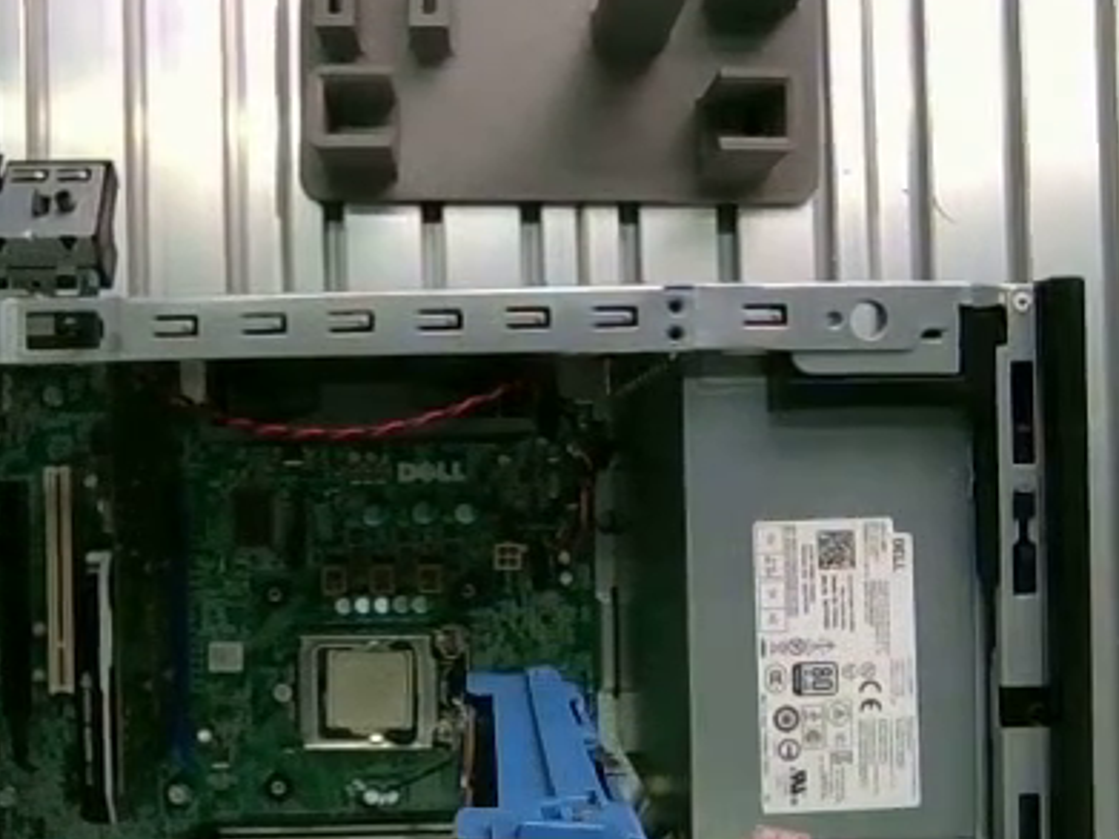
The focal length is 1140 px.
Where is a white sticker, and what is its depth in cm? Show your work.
Pixel: (834, 579)
Opposite edges: (832, 519), (842, 811)
Span in the image = √((842 − 832)² + (811 − 519)²) = 292 px
Actual span ≈ 7.7 cm
Depth = focal length × actual span / span in the image = 1140 × 7.7 / 292 = 30.1 cm
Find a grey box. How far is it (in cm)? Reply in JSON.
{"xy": [719, 462], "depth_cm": 29.9}
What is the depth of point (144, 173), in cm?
45.3
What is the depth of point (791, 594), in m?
0.30
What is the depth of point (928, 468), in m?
0.30
